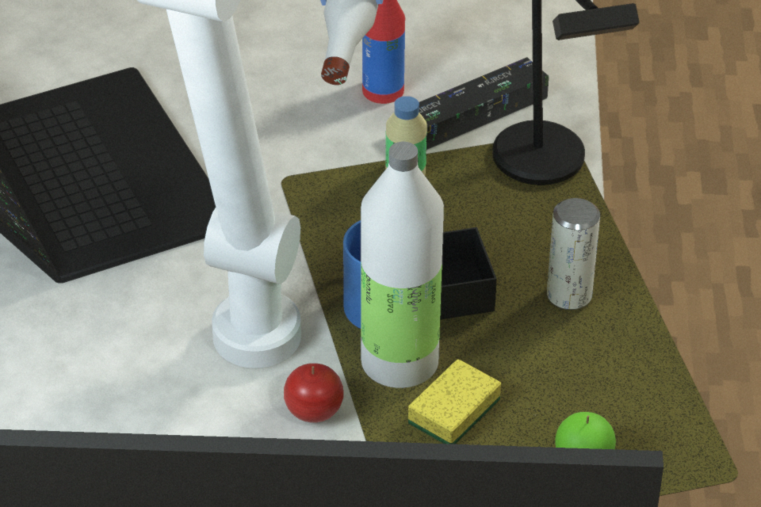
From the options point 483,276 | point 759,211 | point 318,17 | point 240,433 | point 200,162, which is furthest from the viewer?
point 759,211

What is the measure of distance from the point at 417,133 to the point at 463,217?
0.117 m

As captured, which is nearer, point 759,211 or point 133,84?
point 133,84

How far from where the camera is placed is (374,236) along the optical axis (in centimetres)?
226.6

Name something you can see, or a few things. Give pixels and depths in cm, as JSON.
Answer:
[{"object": "box", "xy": [479, 101], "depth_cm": 272.2}, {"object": "sponge", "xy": [454, 402], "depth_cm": 235.2}]

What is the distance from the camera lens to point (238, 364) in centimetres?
242.5

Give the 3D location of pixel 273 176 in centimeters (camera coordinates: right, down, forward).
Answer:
(-13.4, -9.6, 267.3)

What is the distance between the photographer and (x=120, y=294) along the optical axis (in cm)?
251.6

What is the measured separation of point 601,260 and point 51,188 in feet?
2.223

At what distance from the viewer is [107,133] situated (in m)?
2.713

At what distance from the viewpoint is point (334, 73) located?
7.993 ft

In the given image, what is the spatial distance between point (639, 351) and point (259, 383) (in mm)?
435

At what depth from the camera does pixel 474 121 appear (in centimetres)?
273.1

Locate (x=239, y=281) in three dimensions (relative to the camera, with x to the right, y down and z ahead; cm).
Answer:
(-15.6, 3.1, 236.8)

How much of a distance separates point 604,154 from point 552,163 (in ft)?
4.181

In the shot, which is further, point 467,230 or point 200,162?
point 200,162

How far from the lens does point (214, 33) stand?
6.633 feet

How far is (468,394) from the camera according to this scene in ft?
7.747
